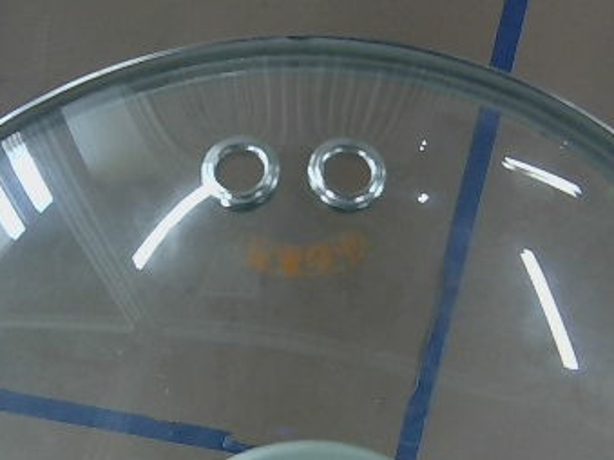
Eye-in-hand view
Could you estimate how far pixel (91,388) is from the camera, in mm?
341 mm
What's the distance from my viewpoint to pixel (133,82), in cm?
20.3 cm
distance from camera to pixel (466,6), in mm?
365 mm
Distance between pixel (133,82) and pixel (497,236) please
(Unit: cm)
17.5 cm
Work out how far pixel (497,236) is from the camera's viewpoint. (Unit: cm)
32.9 cm
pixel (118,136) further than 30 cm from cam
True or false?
false
